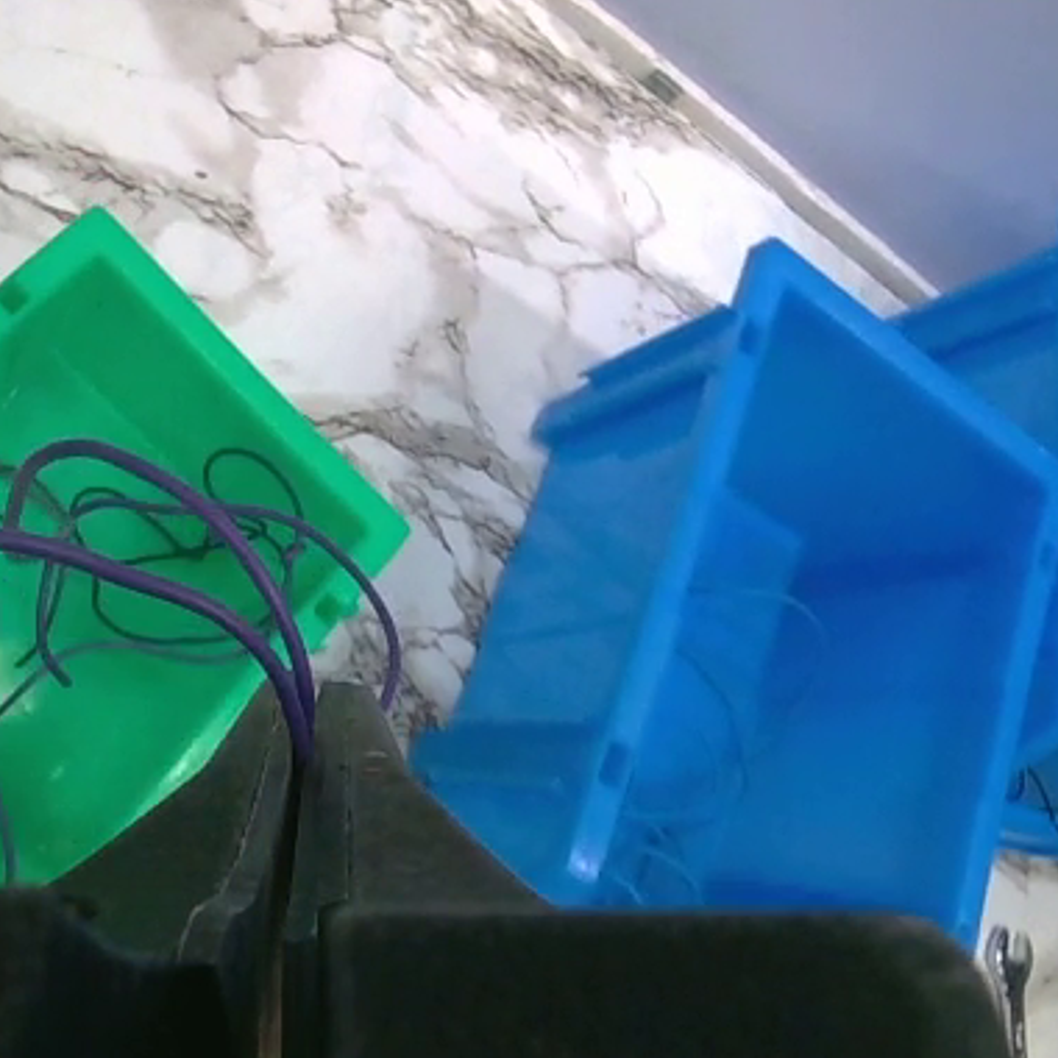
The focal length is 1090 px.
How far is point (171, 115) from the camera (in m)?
0.373
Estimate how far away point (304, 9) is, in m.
0.400
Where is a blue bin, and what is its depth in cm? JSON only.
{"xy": [744, 691], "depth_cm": 44.2}
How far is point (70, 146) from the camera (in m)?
0.356
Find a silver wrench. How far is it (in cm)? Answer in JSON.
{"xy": [1006, 950], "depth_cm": 49.0}
